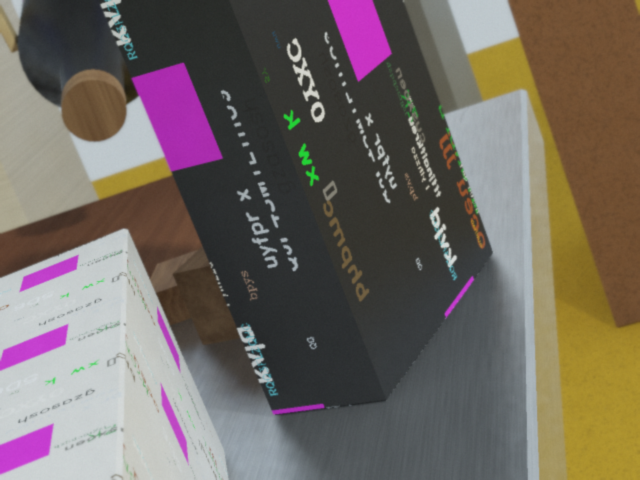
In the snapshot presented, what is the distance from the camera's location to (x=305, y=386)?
0.39m

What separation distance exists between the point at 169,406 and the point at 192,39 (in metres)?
0.10

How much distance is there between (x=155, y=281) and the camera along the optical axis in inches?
20.53

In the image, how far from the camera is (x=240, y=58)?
1.160 ft

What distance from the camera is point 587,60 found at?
7.261ft

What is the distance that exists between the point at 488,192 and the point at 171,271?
121 mm

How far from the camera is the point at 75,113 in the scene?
648 mm

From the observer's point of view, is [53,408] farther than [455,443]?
No

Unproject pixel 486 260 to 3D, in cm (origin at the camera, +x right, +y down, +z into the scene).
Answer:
(5.3, 0.7, 45.1)

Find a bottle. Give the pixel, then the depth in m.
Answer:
(76, 63), 0.675 m

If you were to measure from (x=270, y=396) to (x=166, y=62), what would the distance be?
3.90 inches

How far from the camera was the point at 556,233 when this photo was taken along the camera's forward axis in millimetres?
2897

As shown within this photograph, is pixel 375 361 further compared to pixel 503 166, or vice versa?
pixel 503 166

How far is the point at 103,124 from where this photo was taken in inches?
25.66

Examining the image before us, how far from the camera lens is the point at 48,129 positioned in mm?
2429

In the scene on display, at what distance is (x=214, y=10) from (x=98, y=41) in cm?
36.3

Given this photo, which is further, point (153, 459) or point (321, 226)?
point (321, 226)

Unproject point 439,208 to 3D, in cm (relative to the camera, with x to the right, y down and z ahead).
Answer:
(3.6, -1.0, 42.8)
